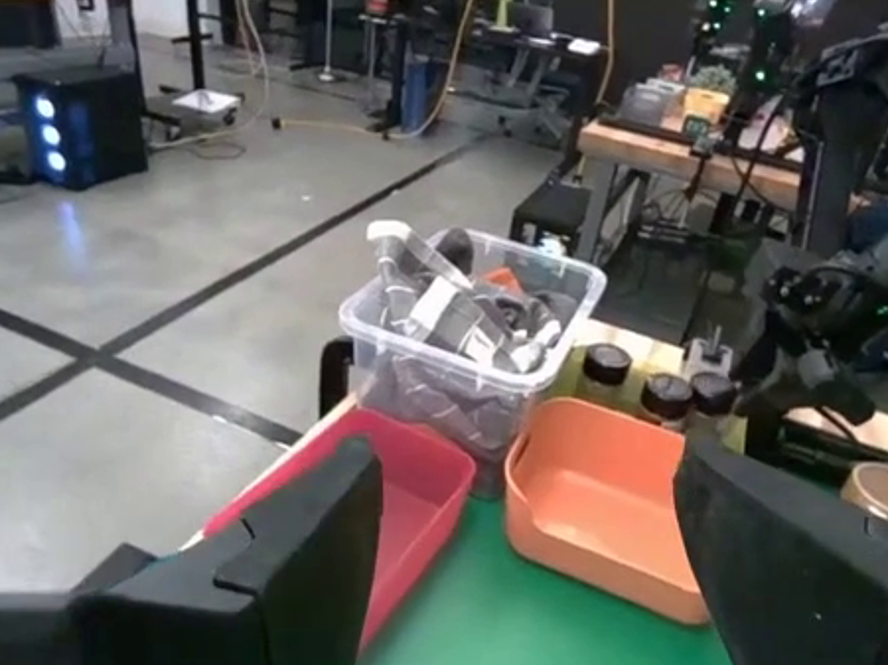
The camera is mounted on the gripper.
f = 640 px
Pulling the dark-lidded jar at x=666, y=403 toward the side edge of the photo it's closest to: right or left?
Right.

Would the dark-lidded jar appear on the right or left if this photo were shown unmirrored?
Right.

